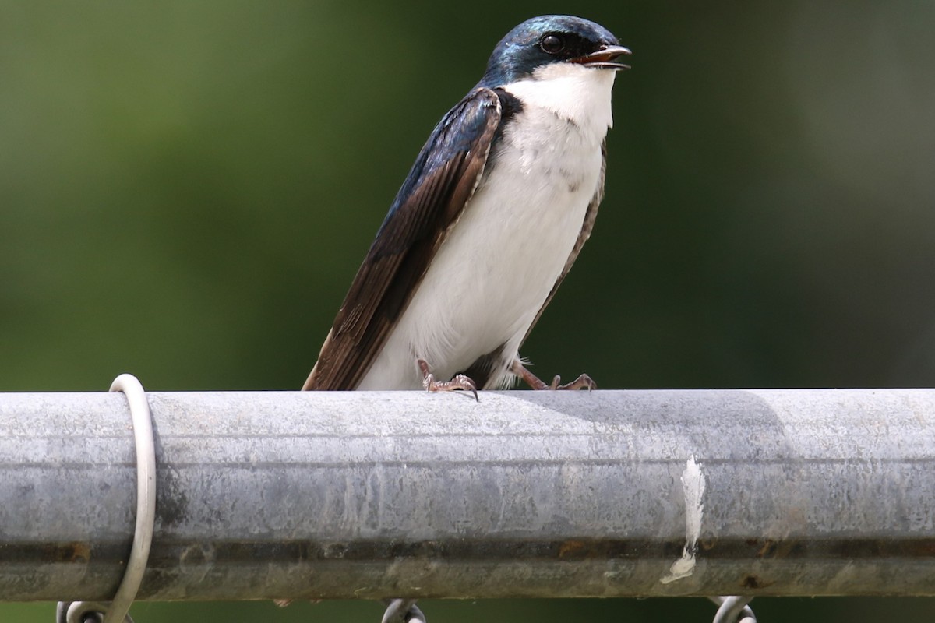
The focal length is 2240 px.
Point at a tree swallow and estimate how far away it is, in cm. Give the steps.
Pixel: (482, 223)
Endpoints: (389, 388), (594, 23)
Apparent size = sqrt((594 - 389)^2 + (388 - 23)^2) = 419 px
Actual size ≈ 8.4 cm
Distance = focal length * actual size / apparent size = 2240 * 8.4 / 419 = 44.9 cm
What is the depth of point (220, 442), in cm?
27.3
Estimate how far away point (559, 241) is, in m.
0.44
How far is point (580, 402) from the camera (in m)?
0.28
